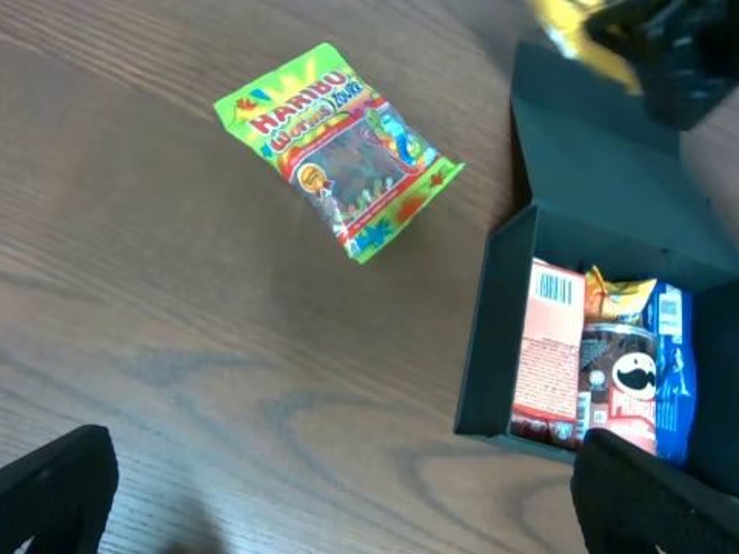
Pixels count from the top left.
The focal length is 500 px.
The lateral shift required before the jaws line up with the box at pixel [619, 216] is 22.8 cm to the right.
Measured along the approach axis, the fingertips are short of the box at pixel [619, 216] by 31.9 cm.
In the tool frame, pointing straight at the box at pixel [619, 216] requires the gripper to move down.
